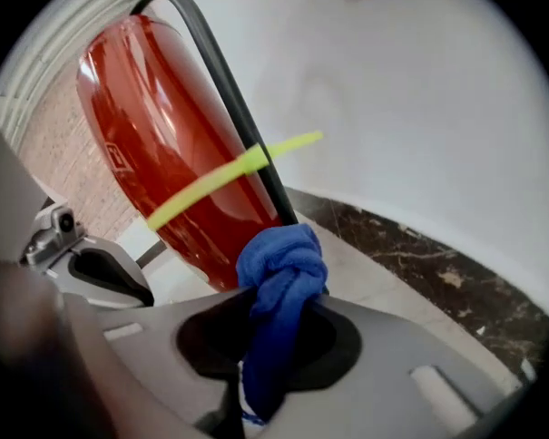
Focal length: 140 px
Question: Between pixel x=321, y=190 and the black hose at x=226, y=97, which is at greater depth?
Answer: My answer is pixel x=321, y=190.

